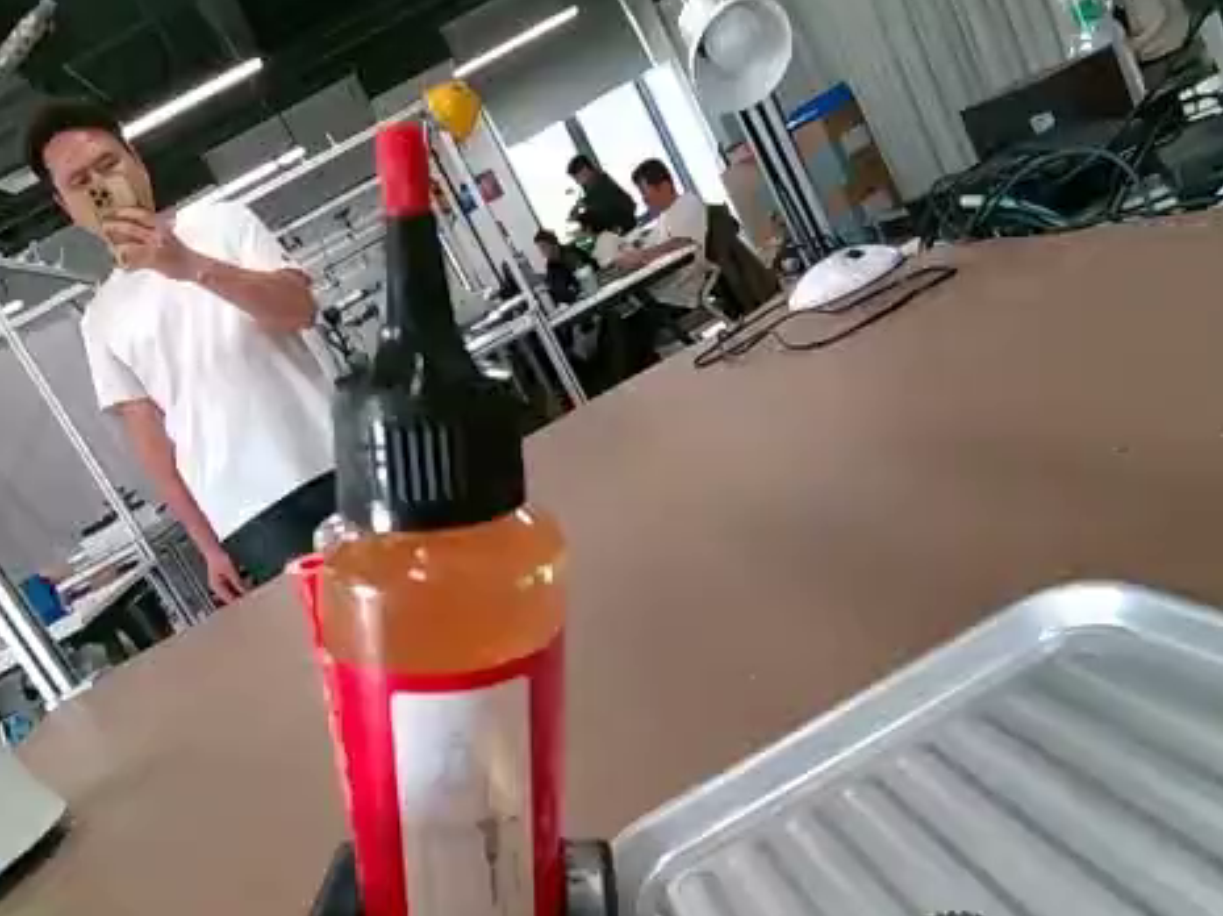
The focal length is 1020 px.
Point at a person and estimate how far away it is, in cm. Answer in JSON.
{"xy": [203, 351], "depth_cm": 195.4}
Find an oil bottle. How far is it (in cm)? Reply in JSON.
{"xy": [437, 683], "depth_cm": 11.4}
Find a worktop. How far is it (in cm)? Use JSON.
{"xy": [879, 469], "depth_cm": 57.7}
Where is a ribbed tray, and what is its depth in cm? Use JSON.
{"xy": [1166, 735], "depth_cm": 26.9}
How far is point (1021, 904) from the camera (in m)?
0.243
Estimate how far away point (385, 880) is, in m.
0.125
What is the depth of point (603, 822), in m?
0.375
